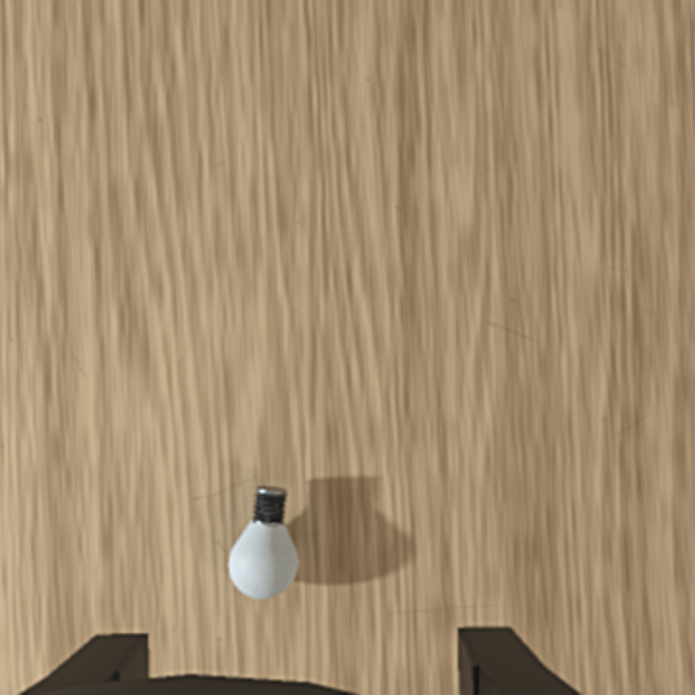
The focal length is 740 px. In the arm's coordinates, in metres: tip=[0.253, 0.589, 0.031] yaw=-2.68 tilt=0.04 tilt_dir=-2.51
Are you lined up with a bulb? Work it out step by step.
Bulb: pixel (265, 549)
Going straight down, the gripper lands at: (310, 524)
Error right in the image ~ -0.016 m
Error up in the image ~ -0.002 m
Image right, in the arm's axes = (cos(yaw), sin(yaw)) = (cos(-2.68), sin(-2.68)) = (-0.895, -0.445)
Image up, in the arm's axes = (-sin(yaw), cos(yaw)) = (0.445, -0.895)
Move = error right * image right + error up * image up = -0.016 * (-0.895, -0.445) + (-0.002) * (0.445, -0.895) = (0.013, 0.009) m
Target = tip + move = (0.253, 0.589) + (0.013, 0.009) = (0.266, 0.598) m
Length of the move = sqrt(0.013**2 + 0.009**2) = 0.016 m
Lined up (within 0.02 m)? 0.016 < 0.02, so yes
